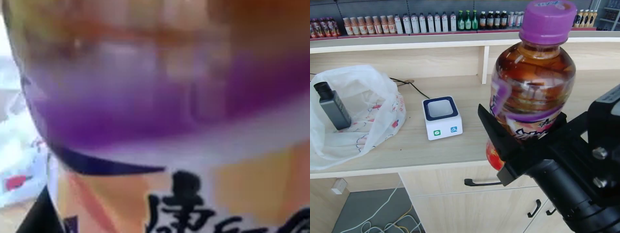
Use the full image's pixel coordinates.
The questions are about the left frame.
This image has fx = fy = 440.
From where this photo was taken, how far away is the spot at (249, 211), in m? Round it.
0.06 meters.
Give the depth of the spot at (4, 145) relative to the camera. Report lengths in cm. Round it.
45 centimeters.
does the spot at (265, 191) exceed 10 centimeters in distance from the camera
No.
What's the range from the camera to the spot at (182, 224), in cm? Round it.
6 centimeters.
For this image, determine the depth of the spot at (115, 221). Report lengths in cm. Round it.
7 centimeters.
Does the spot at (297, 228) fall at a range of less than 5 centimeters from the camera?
No.
